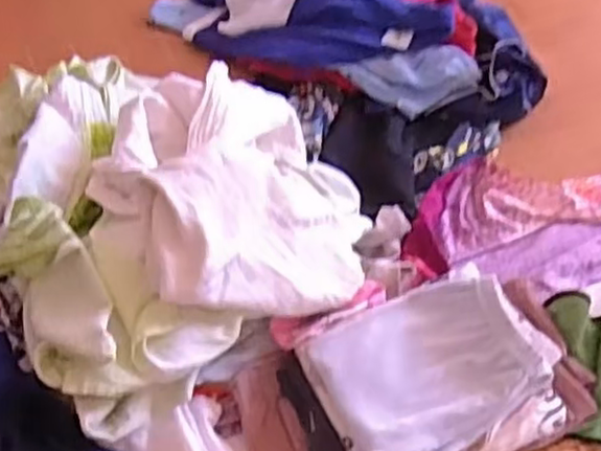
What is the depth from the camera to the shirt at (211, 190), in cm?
74.9
